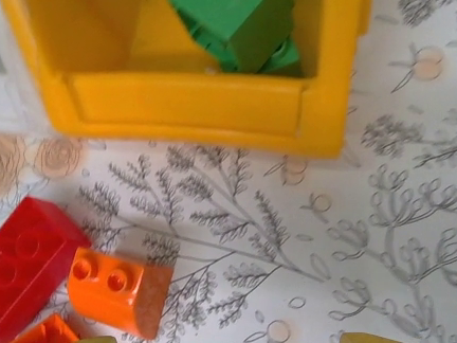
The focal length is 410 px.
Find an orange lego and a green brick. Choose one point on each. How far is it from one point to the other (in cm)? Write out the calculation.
Orange lego: at (119, 292), depth ≈ 15.6 cm
Green brick: at (234, 3), depth ≈ 13.3 cm
Offset in the image plane ≈ 10.8 cm
Depth offset = 15.6 - 13.3 = 2.3 cm
Straight-line distance = sqrt(offset in the image plane^2 + depth offset^2) = sqrt(10.8^2 + 2.3^2) = 11.0 cm
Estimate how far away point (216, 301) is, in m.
0.175
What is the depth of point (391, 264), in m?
0.159
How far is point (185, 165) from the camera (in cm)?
19.1
